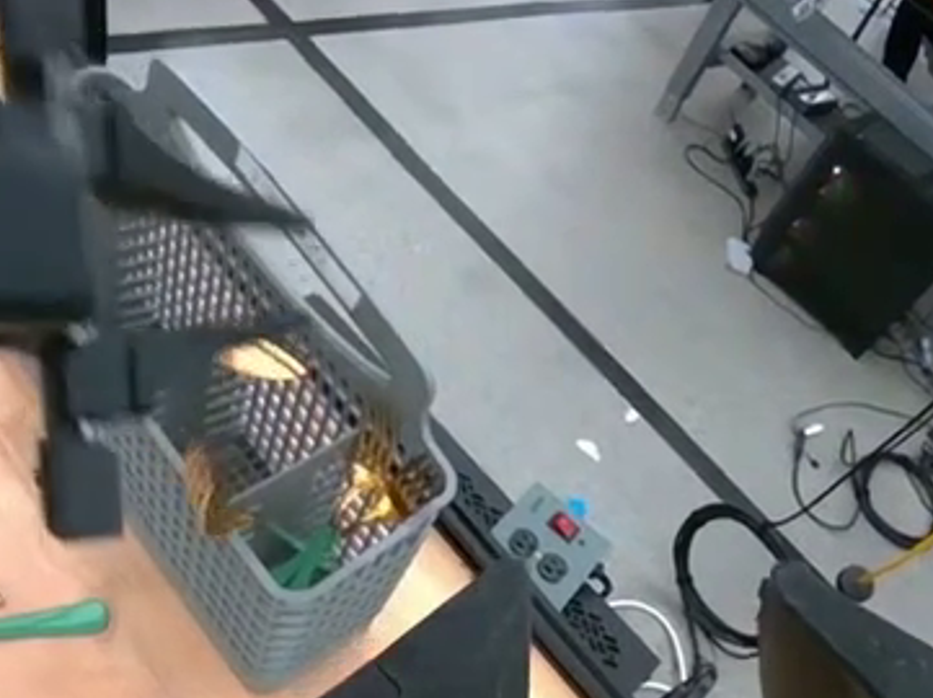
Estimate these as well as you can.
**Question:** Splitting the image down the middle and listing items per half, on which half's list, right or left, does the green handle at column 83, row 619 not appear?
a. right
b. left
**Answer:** a

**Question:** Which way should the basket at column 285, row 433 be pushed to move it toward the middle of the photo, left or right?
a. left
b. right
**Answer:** b

